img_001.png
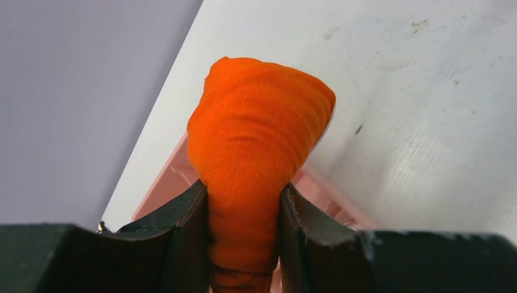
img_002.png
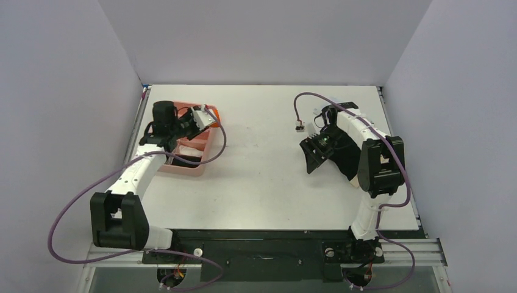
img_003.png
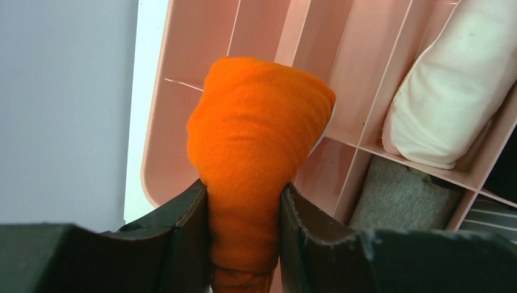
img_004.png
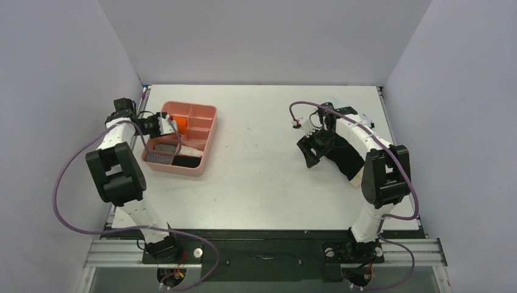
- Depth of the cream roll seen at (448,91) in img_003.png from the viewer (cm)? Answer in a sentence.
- The depth of the cream roll seen at (448,91) in img_003.png is 14.4 cm.
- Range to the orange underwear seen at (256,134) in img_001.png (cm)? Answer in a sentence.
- The distance from the camera to the orange underwear seen at (256,134) in img_001.png is 10.8 cm.
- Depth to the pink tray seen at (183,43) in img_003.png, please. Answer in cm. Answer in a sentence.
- Relative to the camera, the pink tray seen at (183,43) in img_003.png sits at a depth of 24.2 cm.
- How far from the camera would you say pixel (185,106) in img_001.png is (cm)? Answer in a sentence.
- The picture puts pixel (185,106) in img_001.png at a depth of 45.6 cm.
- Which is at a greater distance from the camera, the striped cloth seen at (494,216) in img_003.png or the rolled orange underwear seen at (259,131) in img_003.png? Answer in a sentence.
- In terms of distance to the camera, between the striped cloth seen at (494,216) in img_003.png and the rolled orange underwear seen at (259,131) in img_003.png the larger belongs to the striped cloth.
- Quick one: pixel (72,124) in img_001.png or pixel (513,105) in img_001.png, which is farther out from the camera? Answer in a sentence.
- Of the two, pixel (513,105) in img_001.png and pixel (72,124) in img_001.png, the farther is pixel (72,124) in img_001.png.
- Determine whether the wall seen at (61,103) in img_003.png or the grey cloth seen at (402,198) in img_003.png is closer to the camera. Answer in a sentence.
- Of the wall seen at (61,103) in img_003.png and the grey cloth seen at (402,198) in img_003.png, the one in front from the camera's view is the grey cloth.
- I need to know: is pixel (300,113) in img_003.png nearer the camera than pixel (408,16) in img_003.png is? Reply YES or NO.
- YES
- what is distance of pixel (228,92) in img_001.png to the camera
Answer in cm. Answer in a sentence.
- The distance from the camera to pixel (228,92) in img_001.png is 11.0 cm.
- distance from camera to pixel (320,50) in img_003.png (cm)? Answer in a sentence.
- From the look of it, pixel (320,50) in img_003.png is 21.1 cm from the camera.
